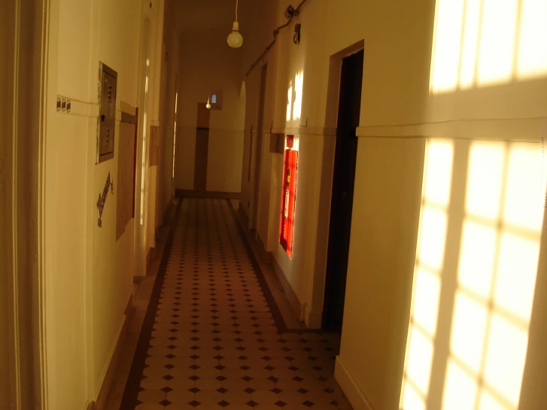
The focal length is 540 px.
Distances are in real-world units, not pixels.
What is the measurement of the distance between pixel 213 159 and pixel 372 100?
42.0 ft

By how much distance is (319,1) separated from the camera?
18.1 feet

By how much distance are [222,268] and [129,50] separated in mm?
4104

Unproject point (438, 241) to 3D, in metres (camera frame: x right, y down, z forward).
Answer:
(0.84, 0.18, 2.74)

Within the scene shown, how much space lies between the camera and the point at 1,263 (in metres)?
2.23

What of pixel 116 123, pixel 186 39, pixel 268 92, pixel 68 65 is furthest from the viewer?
pixel 186 39

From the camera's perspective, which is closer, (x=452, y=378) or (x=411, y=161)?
(x=452, y=378)

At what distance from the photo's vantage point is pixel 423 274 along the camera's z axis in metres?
2.89

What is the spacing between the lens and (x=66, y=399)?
2755 millimetres

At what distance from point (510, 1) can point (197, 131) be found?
14.5m

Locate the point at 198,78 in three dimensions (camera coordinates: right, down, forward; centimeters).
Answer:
(-223, -374, 1597)

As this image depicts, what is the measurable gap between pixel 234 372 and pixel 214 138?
488 inches

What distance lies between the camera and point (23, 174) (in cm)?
219

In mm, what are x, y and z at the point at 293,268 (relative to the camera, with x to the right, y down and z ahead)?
(241, 760, 6419)

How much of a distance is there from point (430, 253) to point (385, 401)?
1.12 m

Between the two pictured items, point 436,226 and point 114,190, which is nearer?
point 436,226

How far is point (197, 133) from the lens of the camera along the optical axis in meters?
16.2

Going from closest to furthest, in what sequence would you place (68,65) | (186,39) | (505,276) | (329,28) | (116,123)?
(505,276)
(68,65)
(116,123)
(329,28)
(186,39)

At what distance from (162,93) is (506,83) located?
25.4 ft

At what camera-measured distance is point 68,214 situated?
268cm

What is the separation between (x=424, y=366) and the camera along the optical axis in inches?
111

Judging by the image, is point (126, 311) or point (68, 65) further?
point (126, 311)

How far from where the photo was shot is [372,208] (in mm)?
3821
